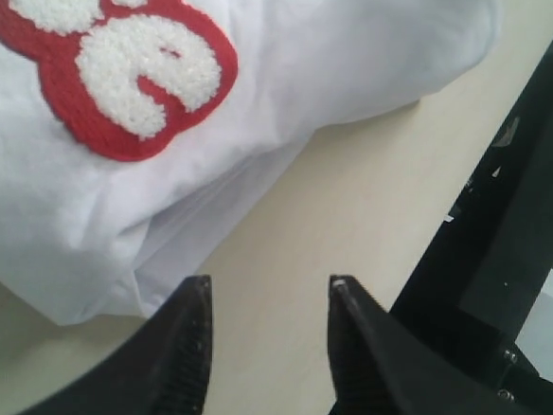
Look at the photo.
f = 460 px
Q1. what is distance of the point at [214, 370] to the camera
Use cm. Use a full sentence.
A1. Relative to the camera, the point at [214, 370] sits at a depth of 24.1 centimeters.

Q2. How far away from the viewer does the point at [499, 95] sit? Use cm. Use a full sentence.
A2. The distance from the camera to the point at [499, 95] is 33.7 centimeters.

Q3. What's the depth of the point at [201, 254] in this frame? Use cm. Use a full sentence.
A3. Along the camera's viewing axis, the point at [201, 254] is 22.8 centimeters out.

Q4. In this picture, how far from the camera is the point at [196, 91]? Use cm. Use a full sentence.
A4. Measured from the camera, the point at [196, 91] is 17.3 centimeters away.

